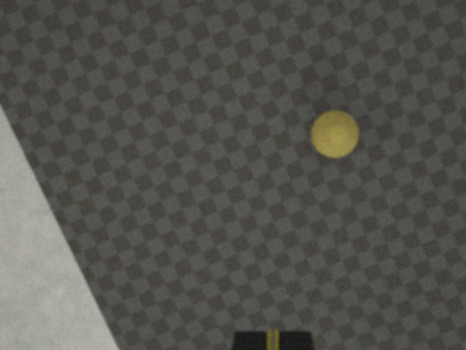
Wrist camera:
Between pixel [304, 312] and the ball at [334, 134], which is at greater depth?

Pixel [304, 312].

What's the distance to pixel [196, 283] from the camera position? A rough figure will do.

41 cm.

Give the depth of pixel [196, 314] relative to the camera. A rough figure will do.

41 cm.

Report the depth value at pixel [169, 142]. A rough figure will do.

39 cm.

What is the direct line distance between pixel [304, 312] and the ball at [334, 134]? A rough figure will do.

19 cm.

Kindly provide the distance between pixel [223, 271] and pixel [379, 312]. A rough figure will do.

16 cm.

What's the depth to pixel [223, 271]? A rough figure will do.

40 cm.

